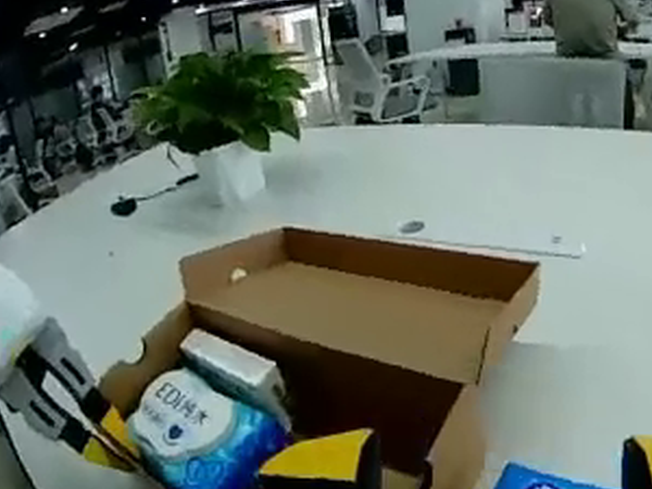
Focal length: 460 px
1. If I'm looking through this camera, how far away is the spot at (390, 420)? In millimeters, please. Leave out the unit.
315
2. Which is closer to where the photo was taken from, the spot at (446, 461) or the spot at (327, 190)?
spot at (446, 461)
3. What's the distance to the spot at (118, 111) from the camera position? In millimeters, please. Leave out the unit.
5745
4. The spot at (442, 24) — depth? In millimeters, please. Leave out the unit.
5158
